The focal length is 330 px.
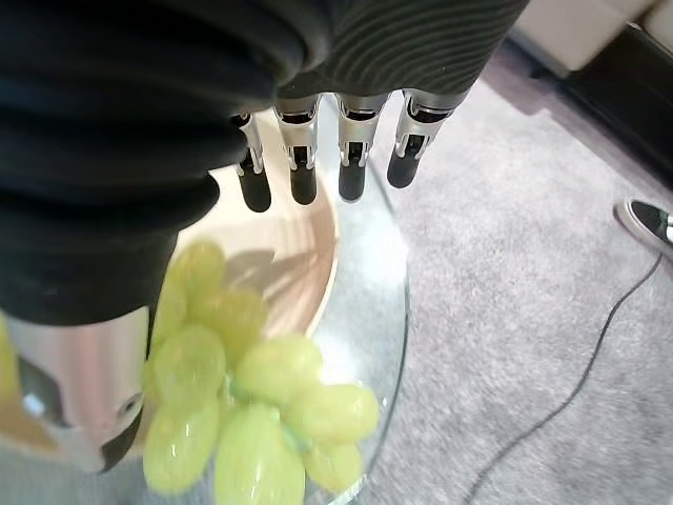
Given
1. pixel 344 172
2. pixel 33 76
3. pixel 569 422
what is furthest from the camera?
pixel 569 422

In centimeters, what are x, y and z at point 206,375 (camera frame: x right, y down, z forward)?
(-3.4, 3.2, 10.1)

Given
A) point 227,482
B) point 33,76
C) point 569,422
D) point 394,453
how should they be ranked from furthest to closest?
point 569,422 > point 394,453 > point 227,482 > point 33,76

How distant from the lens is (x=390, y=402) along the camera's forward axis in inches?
21.94

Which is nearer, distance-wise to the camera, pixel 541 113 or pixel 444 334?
pixel 444 334

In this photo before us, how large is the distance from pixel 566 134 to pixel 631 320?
534 mm

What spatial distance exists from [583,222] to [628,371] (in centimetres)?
35.7

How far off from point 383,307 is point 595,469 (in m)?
0.48

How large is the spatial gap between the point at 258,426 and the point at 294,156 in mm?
110

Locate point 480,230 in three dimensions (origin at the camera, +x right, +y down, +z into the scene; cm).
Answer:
(35.5, -8.7, 73.6)

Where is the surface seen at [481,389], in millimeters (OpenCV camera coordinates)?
(292, 216, 603)

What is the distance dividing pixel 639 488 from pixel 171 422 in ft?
2.95

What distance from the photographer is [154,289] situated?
0.07m

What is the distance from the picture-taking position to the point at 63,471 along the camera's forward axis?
0.21 metres

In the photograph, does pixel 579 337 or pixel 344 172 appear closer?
pixel 344 172

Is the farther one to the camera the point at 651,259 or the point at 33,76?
the point at 651,259

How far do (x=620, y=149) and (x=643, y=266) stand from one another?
391mm

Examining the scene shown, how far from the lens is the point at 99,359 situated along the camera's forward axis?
0.08 metres

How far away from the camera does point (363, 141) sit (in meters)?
0.15

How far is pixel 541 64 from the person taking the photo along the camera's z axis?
3.170 feet

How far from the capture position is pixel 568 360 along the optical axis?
2.199 feet

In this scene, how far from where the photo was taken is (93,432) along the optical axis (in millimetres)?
90

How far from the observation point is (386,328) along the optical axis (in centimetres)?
60.1
